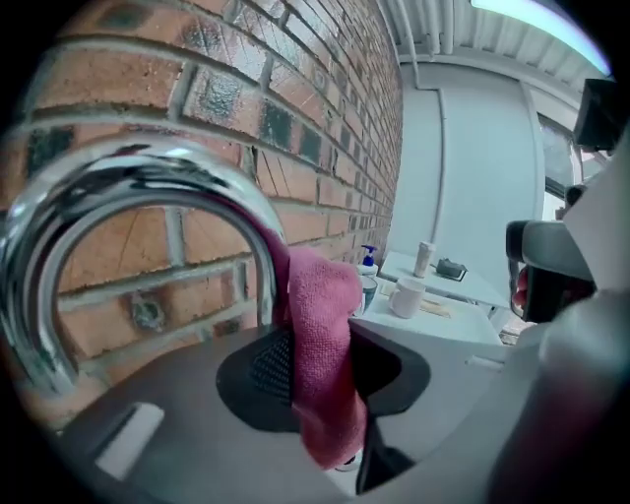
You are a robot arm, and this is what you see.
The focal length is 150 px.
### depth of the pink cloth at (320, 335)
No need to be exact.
About 7 cm

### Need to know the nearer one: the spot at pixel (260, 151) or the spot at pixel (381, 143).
The spot at pixel (260, 151)

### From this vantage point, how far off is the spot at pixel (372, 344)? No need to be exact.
About 6 cm

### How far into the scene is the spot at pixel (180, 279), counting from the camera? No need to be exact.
About 10 cm

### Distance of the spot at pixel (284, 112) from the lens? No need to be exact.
About 14 cm

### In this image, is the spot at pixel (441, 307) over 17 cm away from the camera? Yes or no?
Yes

